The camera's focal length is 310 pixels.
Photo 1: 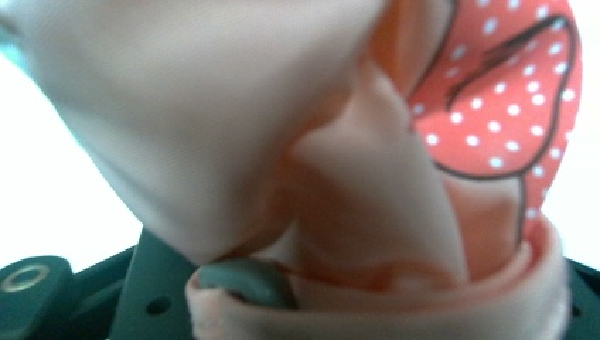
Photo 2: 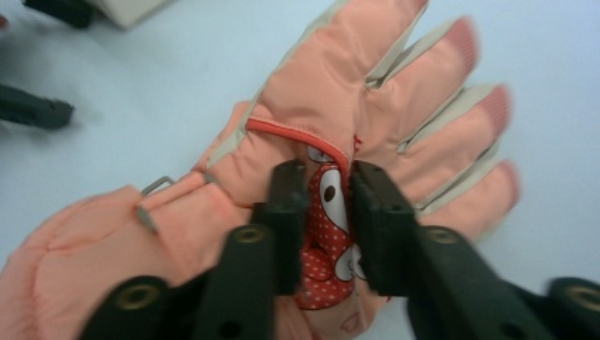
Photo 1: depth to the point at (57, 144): 0.308 m
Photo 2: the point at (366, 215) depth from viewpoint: 0.083 m
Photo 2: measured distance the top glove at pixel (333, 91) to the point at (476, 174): 0.094 m
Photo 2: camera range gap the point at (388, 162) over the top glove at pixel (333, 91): 0.026 m
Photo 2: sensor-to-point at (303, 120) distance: 0.113 m
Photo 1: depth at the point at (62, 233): 0.284 m
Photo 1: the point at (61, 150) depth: 0.307 m
